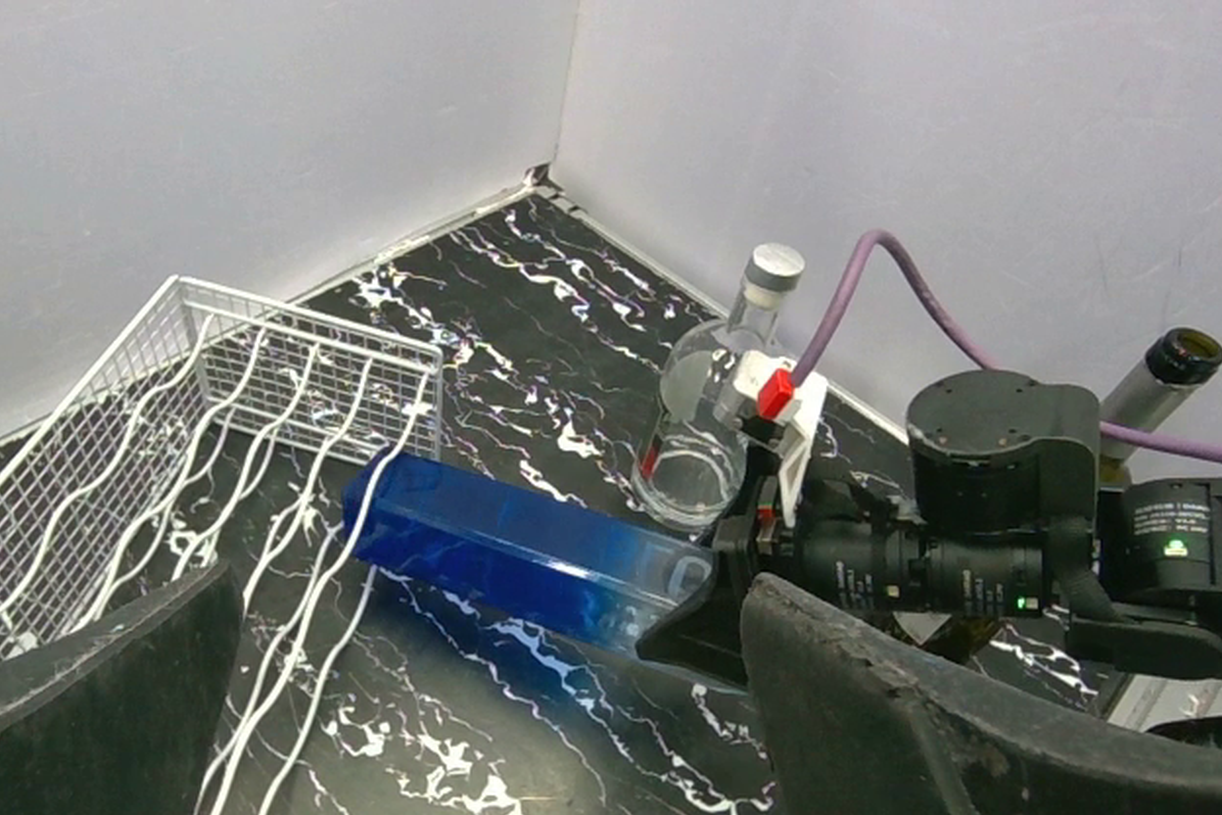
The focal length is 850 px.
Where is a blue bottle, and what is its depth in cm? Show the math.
Location: (516, 549)
Opposite edges: (514, 616), (552, 501)
Size in the image = √((552 - 514)² + (616 - 501)²) = 121 px
Physical size ≈ 7.6 cm
Distance from the camera = focal length × physical size / size in the image = 850 × 7.6 / 121 = 53.4 cm
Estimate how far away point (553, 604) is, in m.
0.514
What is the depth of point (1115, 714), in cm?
61.0
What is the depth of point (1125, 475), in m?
0.456
